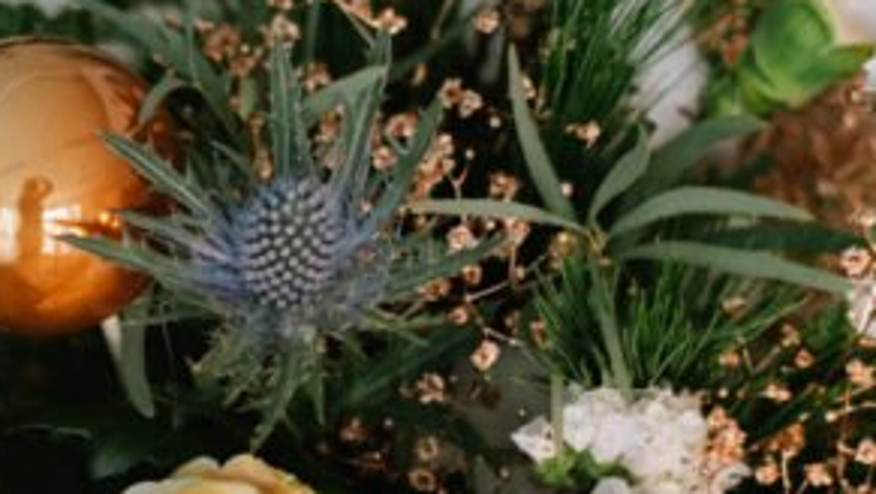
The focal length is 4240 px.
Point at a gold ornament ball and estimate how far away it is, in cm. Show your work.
Pixel: (19, 188)
Edge pixels: (10, 332), (25, 37)
Apparent span = sqrt((25 - 10)^2 + (332 - 37)^2) = 295 px
Physical span ≈ 5.5 cm
Distance from the camera = focal length * physical span / apparent span = 4240 * 5.5 / 295 = 79.1 cm
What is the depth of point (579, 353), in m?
0.77
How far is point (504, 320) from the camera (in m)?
0.79
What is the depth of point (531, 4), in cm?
80.1
